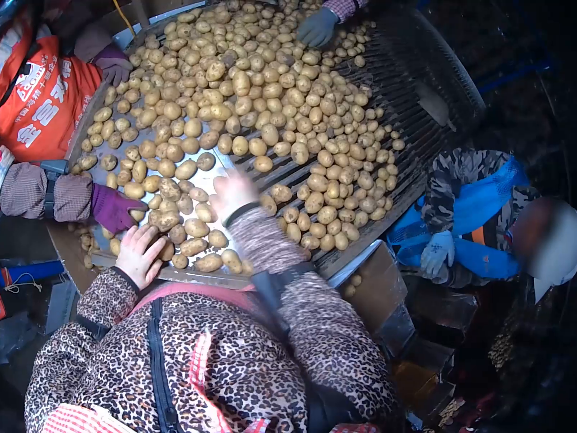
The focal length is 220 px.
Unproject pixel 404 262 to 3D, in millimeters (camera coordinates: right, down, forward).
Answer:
(467, 180, 786)

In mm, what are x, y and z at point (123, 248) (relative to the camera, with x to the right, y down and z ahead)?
(-334, 66, 359)

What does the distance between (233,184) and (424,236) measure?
2.176 feet

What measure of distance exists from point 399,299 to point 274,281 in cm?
51.2

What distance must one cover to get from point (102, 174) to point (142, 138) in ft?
0.486

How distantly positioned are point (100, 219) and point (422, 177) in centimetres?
101.8

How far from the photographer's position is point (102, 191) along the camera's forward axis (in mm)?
343

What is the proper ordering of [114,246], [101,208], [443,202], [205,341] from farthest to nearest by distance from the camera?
[443,202]
[114,246]
[101,208]
[205,341]

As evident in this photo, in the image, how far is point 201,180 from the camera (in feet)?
1.675

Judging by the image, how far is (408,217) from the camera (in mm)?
722

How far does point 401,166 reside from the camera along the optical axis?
2.364ft

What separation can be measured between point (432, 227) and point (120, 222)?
823 mm

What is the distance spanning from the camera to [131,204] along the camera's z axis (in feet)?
1.300

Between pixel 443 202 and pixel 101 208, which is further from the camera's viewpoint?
pixel 443 202

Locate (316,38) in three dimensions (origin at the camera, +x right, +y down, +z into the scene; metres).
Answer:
(0.104, -0.539, 0.514)

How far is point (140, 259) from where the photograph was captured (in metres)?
0.362

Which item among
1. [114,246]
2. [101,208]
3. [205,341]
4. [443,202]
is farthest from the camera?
[443,202]

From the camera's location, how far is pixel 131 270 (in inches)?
13.75

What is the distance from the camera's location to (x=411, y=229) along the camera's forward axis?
2.381 feet

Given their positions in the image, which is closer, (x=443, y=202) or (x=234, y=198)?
(x=234, y=198)

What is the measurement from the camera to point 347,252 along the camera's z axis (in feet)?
1.896

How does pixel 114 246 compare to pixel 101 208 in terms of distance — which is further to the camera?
pixel 114 246

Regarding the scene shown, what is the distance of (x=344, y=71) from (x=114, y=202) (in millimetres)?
816
